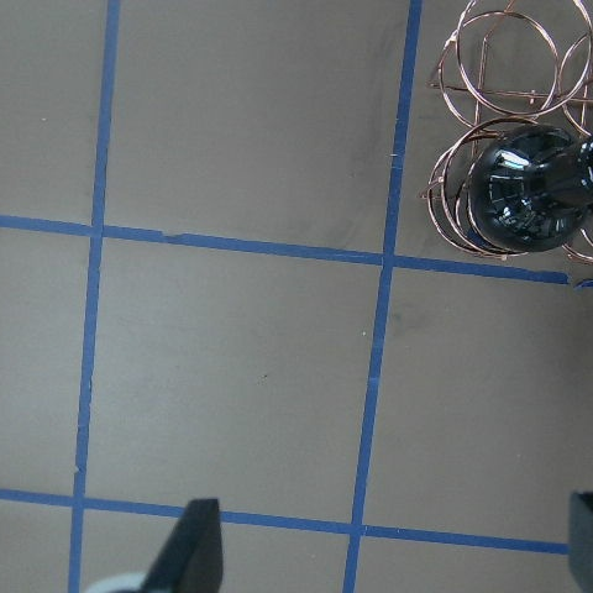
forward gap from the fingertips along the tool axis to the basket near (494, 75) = 32.8 centimetres
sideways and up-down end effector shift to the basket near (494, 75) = 10.7 centimetres right; 21.0 centimetres up
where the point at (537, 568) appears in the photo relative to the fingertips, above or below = below
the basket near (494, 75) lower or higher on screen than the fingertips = higher
